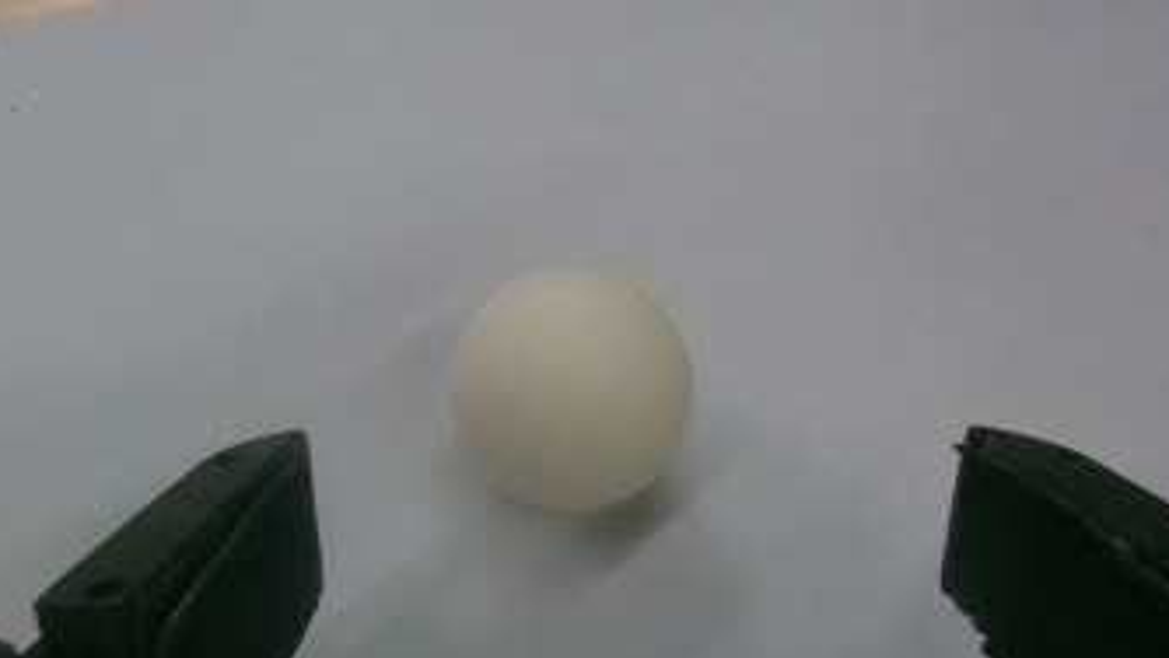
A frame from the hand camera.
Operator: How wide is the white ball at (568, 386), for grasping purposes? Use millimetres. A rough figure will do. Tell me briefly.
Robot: Somewhere near 37 mm.
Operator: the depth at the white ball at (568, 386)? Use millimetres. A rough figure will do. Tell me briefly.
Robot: 109 mm, roughly.
